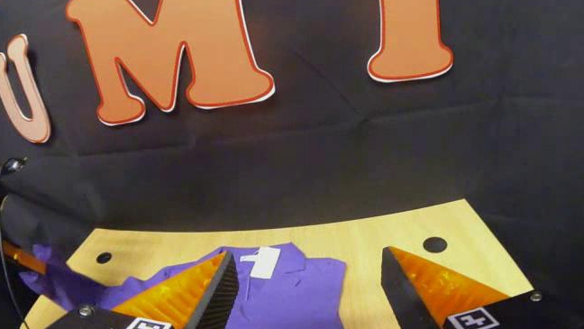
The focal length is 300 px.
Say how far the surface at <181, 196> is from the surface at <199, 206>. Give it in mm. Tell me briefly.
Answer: 52 mm
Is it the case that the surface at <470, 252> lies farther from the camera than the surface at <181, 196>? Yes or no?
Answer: no
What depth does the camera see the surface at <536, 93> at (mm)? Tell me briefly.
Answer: That's 439 mm.
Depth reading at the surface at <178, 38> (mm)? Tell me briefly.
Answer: It's about 380 mm away.
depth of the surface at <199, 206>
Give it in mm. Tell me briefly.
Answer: Roughly 638 mm from the viewpoint.
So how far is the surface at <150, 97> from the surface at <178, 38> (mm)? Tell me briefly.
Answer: Close to 130 mm.
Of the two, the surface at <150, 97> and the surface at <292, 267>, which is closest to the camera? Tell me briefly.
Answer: the surface at <150, 97>
